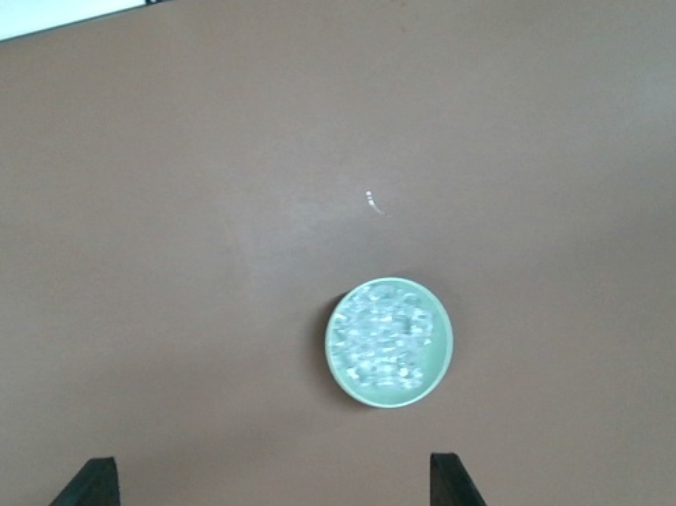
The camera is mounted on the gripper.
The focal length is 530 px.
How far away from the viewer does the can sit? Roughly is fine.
I can't find the can in this picture.

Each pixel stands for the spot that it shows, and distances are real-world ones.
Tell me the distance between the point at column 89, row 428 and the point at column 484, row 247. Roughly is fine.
Roughly 48 centimeters.

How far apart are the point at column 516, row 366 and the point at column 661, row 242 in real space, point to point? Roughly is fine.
Roughly 25 centimeters.

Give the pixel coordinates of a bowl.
column 436, row 359

